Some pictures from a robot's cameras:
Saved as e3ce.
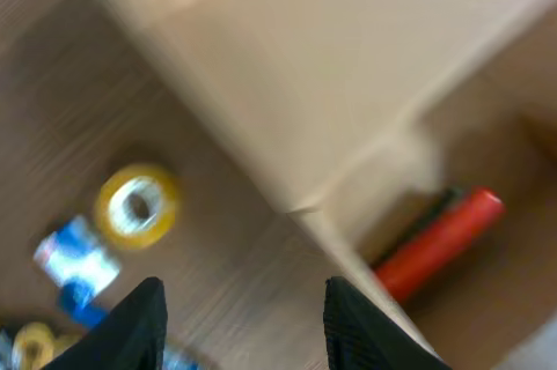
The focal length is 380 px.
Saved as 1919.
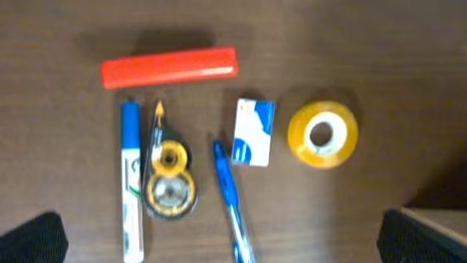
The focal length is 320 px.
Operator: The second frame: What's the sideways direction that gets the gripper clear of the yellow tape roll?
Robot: left
